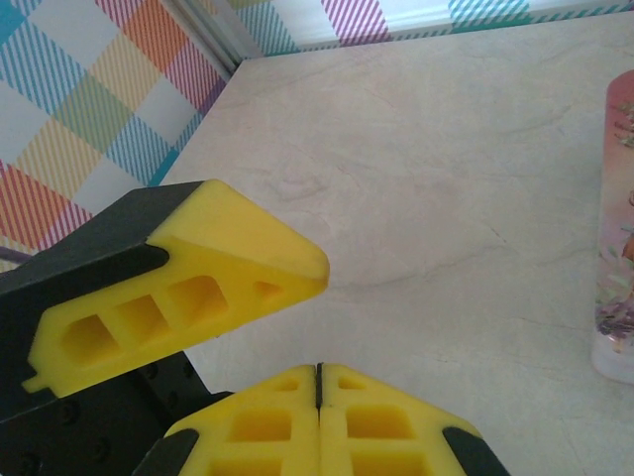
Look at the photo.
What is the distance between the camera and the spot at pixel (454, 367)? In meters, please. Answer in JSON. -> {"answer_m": 0.288}
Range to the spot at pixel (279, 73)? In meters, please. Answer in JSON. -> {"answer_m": 0.621}
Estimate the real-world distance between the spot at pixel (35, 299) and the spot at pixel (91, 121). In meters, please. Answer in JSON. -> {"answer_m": 0.628}
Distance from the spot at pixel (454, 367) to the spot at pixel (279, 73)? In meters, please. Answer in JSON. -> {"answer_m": 0.515}
